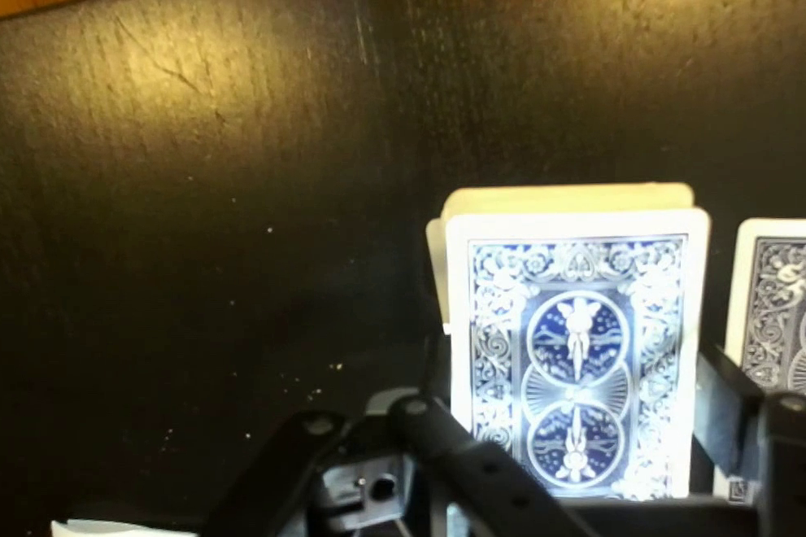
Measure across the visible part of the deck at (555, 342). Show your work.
Actual size ~ 6.2 cm
Edges: (450, 342), (697, 342)
Apparent size = 697 - 450 = 247 px
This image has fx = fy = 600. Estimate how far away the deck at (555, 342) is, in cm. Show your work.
Distance = focal length * actual size / apparent size = 600 * 6.2 / 247 = 15.1 cm
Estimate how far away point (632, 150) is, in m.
0.160
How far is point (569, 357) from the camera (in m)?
0.153
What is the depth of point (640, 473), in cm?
15.9
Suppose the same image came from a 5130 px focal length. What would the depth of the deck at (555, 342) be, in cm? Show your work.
Distance = focal length * actual size / apparent size = 5130 * 6.2 / 247 = 128.8 cm
